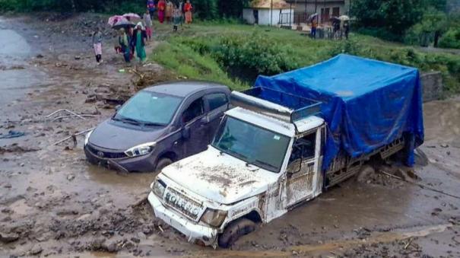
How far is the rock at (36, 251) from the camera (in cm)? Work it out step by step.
Edge pixels: (29, 252), (43, 249)
Physical size ≈ 19.3 cm
Size in pixels = sqrt((43 - 29)^2 + (252 - 249)^2) = 14 px
Focal length ≈ 540 px
Depth = focal length * physical size / size in pixels = 540 * 19.3 / 14 = 744.4 cm
